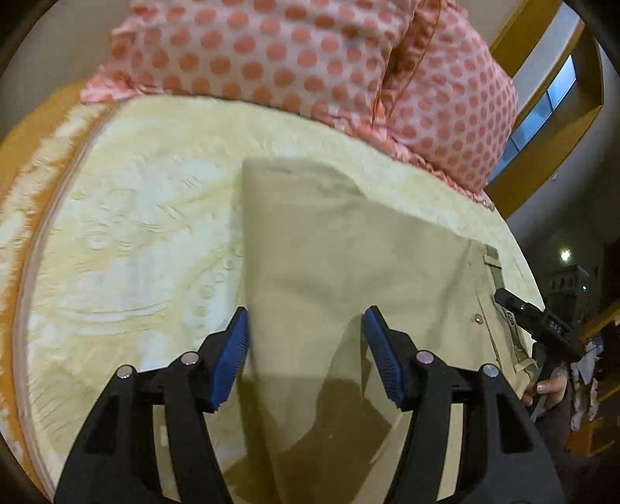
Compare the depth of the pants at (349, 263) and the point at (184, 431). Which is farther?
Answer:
pants at (349, 263)
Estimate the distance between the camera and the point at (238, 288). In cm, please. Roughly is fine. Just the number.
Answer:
13
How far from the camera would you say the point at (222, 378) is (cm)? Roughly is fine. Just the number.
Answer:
7
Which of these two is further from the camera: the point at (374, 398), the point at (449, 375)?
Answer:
point at (374, 398)
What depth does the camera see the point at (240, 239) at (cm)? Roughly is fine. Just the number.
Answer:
14
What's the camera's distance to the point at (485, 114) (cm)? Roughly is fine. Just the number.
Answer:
33
